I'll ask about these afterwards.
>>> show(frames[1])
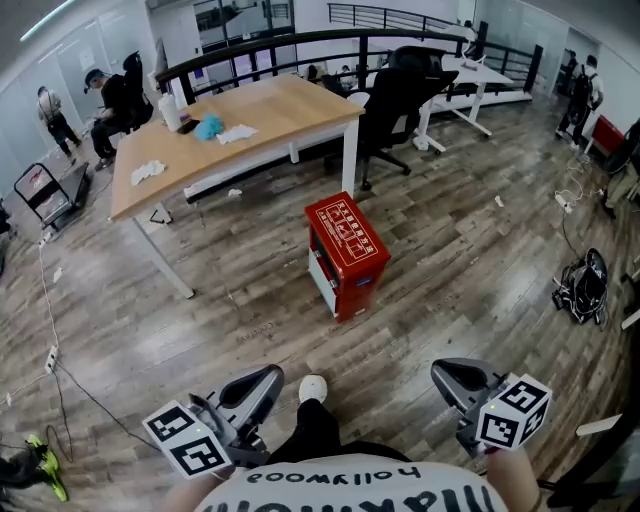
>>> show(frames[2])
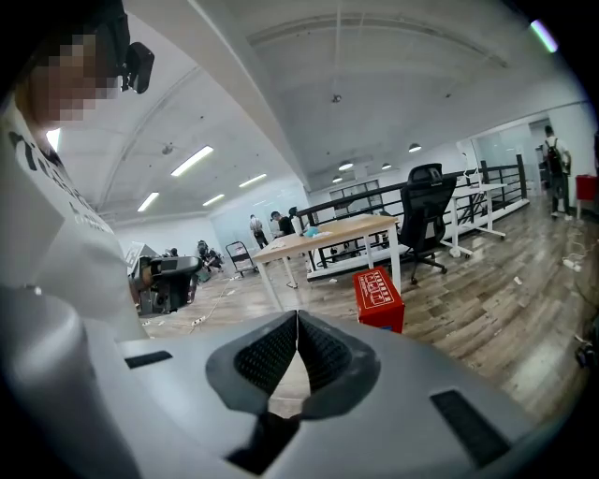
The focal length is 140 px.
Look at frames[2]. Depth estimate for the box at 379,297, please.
0.6 m

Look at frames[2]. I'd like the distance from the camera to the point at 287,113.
2.7 m

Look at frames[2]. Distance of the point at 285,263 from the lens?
1.9 m

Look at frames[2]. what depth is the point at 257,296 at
2.1 m

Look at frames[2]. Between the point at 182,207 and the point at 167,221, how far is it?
0.9 m

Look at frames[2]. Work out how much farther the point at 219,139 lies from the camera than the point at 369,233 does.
2.0 m

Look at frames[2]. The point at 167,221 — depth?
4.3 m

